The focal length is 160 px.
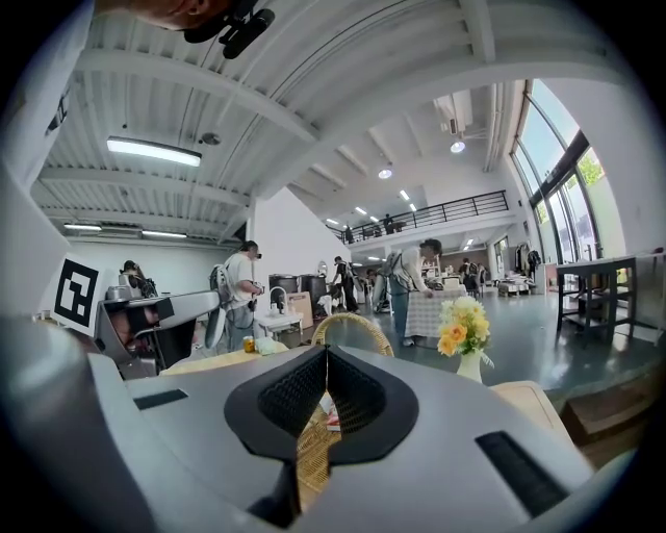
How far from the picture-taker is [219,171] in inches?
72.45

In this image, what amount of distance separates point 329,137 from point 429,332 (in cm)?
232.0

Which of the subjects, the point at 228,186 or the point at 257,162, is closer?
the point at 257,162

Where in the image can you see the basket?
[317,450]

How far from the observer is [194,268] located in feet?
12.205

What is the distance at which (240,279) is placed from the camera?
148.9cm

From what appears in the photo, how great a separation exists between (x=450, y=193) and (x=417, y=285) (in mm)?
4960

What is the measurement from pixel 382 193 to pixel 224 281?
5.967 m

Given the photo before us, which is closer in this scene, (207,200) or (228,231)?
(207,200)

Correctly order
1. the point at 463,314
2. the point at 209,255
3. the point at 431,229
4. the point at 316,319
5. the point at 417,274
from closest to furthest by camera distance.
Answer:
1. the point at 463,314
2. the point at 417,274
3. the point at 316,319
4. the point at 209,255
5. the point at 431,229

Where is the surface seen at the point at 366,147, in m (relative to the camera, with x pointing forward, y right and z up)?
(4.429, 1.228, 4.027)

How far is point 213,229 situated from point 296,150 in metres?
3.205

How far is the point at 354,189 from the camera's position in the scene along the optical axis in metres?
6.162

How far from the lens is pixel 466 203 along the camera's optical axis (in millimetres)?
4011

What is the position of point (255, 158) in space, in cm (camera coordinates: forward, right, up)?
(178.4, -101.6, 149.5)

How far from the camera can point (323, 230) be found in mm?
4465

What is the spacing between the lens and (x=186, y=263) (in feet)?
11.736

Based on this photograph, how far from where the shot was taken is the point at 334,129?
1.297m
